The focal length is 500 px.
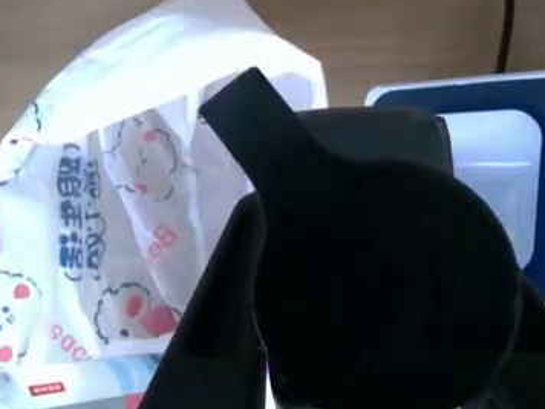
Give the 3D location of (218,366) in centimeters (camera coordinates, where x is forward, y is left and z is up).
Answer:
(8.0, 0.8, -2.6)

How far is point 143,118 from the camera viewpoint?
41.4 cm

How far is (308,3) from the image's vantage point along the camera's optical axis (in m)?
0.361

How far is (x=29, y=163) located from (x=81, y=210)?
53mm

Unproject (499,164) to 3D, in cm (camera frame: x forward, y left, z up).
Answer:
(20.0, -9.3, 1.6)

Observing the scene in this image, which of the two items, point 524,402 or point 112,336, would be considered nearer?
point 524,402

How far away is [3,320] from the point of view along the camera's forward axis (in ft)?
1.178

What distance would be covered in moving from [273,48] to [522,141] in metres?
0.125

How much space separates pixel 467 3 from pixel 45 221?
13.48 inches

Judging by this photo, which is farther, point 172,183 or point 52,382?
point 172,183

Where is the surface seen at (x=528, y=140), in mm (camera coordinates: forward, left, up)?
(194, -102, 25)

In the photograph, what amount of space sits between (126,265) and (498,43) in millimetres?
311

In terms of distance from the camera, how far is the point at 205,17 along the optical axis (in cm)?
29.0

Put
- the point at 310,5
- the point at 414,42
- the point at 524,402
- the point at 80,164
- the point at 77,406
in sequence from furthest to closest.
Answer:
the point at 80,164 > the point at 310,5 > the point at 414,42 > the point at 77,406 > the point at 524,402

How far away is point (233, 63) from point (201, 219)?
5.53 inches

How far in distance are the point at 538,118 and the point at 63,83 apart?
0.288m

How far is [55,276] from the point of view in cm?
40.8

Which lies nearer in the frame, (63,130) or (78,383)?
(78,383)

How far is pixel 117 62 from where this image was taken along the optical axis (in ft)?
1.023

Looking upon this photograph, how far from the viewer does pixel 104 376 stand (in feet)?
0.861

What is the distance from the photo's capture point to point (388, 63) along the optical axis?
0.314m

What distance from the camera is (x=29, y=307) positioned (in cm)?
36.7

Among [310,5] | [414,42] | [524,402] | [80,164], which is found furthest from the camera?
[80,164]
